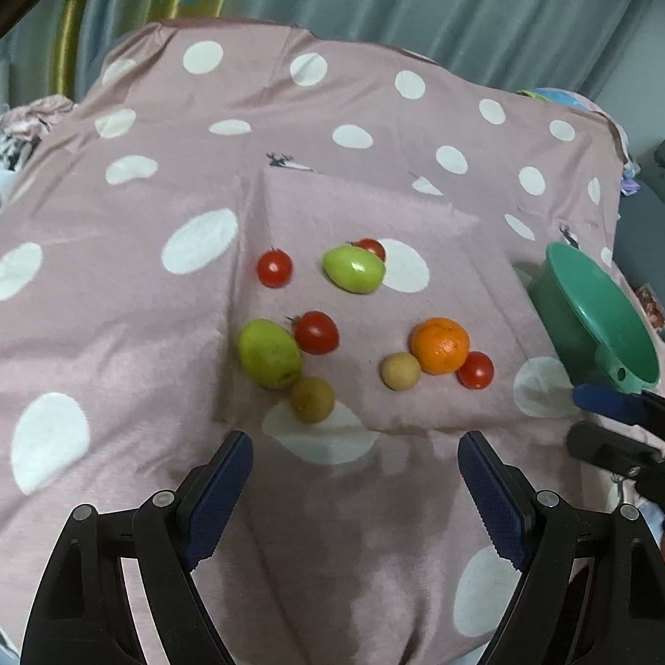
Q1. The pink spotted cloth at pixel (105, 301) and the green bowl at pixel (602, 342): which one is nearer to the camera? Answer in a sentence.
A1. In the depth comparison of the pink spotted cloth at pixel (105, 301) and the green bowl at pixel (602, 342), the closer one is the pink spotted cloth.

